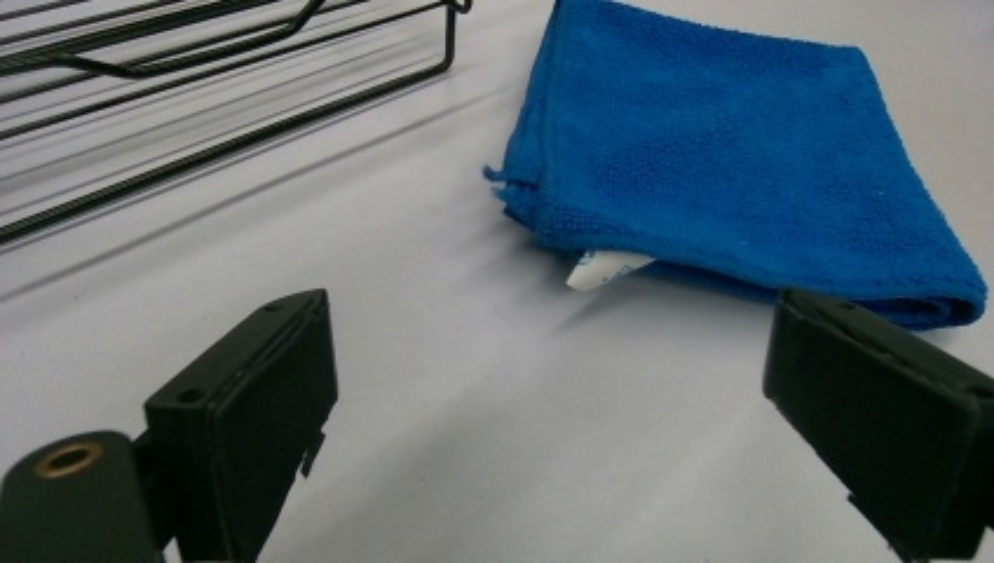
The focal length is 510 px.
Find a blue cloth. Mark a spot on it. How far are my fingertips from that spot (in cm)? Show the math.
Where the fingertips would meet: at (540, 315), depth ≈ 11.4 cm
Blue cloth: at (706, 155), depth ≈ 19.3 cm
Forward = object depth − fingertip depth = 19.3 − 11.4 = 7.9 cm
Right of the fingertips ≈ 7.0 cm
Down from the fingertips ≈ -5.5 cm
Total distance = √(forward² + right² + down²) = √(7.9² + 7.0² + (-5.5)²) = 11.9 cm
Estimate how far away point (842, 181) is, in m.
0.189
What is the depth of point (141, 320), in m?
0.153
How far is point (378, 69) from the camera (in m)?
0.236
